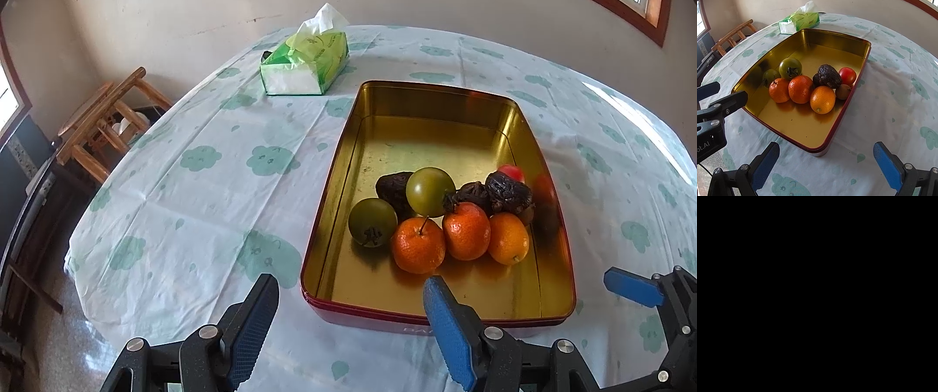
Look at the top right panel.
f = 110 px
Compare the depth of the cloth-covered bench near column 909, row 99 and the spot at column 778, row 132; which is closer to the camera? Answer in a sentence. -> Between the cloth-covered bench near column 909, row 99 and the spot at column 778, row 132, the one more in the foreground is the spot at column 778, row 132.
Which of the spot at column 909, row 93 or the spot at column 873, row 194 is the shorter distance from the camera? Answer in a sentence. -> Between the spot at column 909, row 93 and the spot at column 873, row 194, the one that comes first in depth is the spot at column 873, row 194.
What's the camera's distance to the spot at column 869, row 132? No need to be exact. Answer in a sentence. -> By my estimate, the spot at column 869, row 132 is 6 inches from the camera.
How far into the scene is the spot at column 861, row 133, counting from the camera? No need to be exact. Answer in a sentence. -> The spot at column 861, row 133 is at a depth of 6 inches.
how far is the cloth-covered bench near column 909, row 99 from the spot at column 774, row 114 in real life
No need to be exact. Answer in a sentence. -> Taking depth into account, the spot at column 774, row 114 and the cloth-covered bench near column 909, row 99 are 10 inches apart.
What distance separates the spot at column 909, row 93 from the spot at column 869, row 132? No need to be exact. Answer in a sentence. -> Going straight from the spot at column 909, row 93 to the spot at column 869, row 132 covers 5 inches.
i need the depth for the spot at column 752, row 96
No need to be exact. Answer in a sentence. -> The z-distance from the camera to the spot at column 752, row 96 is 8 inches.
